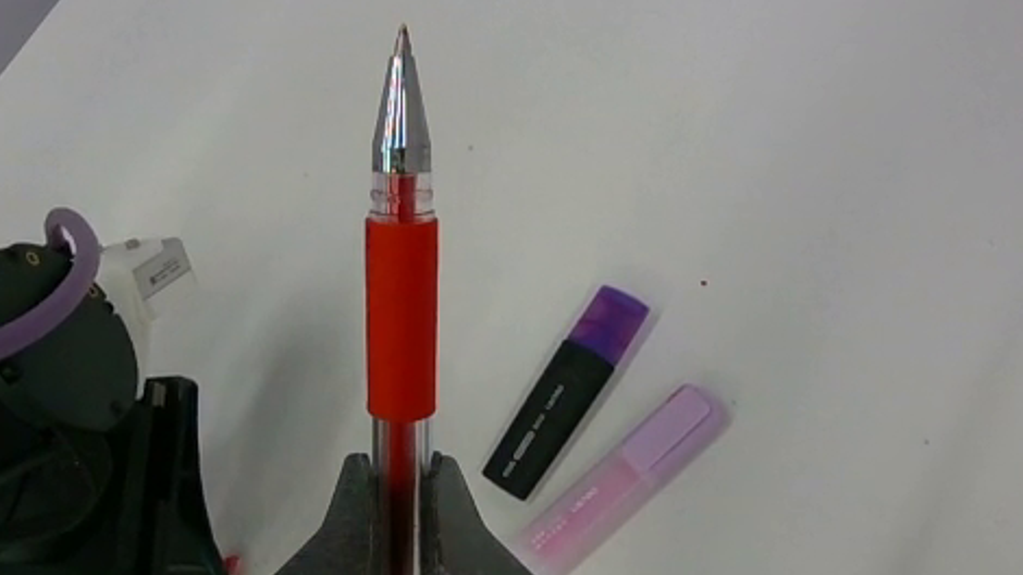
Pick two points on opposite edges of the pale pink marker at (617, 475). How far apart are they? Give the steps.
Real size ≈ 2.6 cm
Edge pixels: (601, 458), (643, 504)
Apparent size = √((643 − 601)² + (504 − 458)²) = 62 px
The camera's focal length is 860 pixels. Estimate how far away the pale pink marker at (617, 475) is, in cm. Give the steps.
Depth = focal length × real size ÷ apparent size = 860 × 2.6 ÷ 62 = 36.1 cm
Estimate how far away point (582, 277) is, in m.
0.415
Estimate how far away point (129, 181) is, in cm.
54.4
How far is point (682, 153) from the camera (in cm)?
42.3
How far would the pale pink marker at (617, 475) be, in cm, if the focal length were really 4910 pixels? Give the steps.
Depth = focal length × real size ÷ apparent size = 4910 × 2.6 ÷ 62 = 205.9 cm
